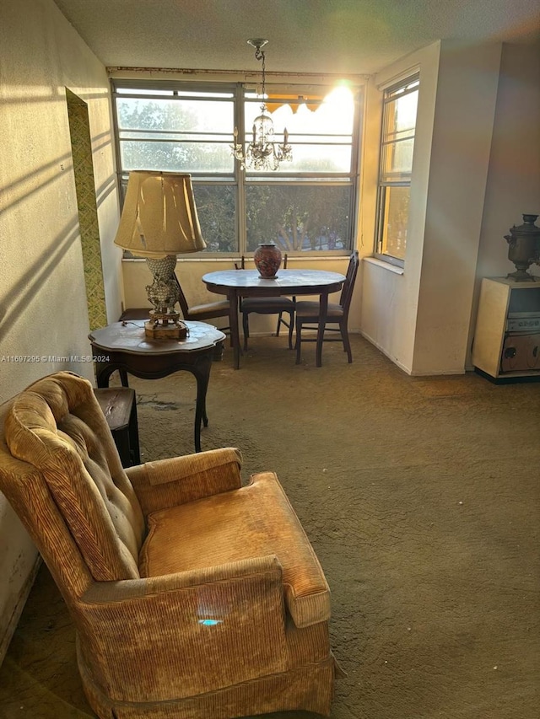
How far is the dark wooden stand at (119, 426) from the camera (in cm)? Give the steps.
Opposite edges: (108, 387), (138, 464)
Real size: about 38.9 cm
Size in pixels = sqrt((138 - 108)^2 + (464 - 387)^2) = 83 px
Focal length: about 520 px
Distance = focal length * real size / size in pixels = 520 * 38.9 / 83 = 243.7 cm
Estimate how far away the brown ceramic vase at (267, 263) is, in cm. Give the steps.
Opposite edges: (271, 242), (270, 279)
Real size: about 32.4 cm
Size in pixels = sqrt((271 - 270)^2 + (279 - 242)^2) = 37 px
Distance = focal length * real size / size in pixels = 520 * 32.4 / 37 = 455.4 cm
